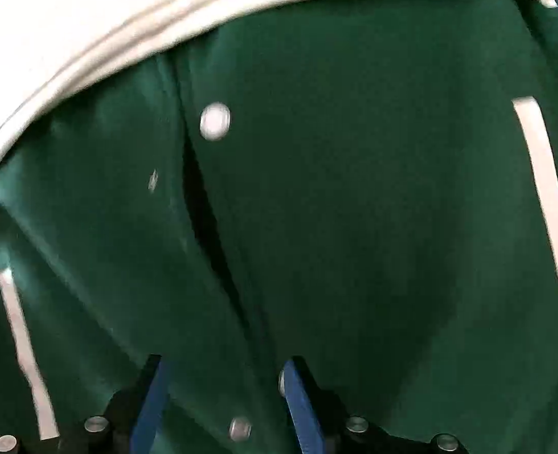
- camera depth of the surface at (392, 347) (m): 0.120
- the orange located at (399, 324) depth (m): Not in view
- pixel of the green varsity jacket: (355, 242)
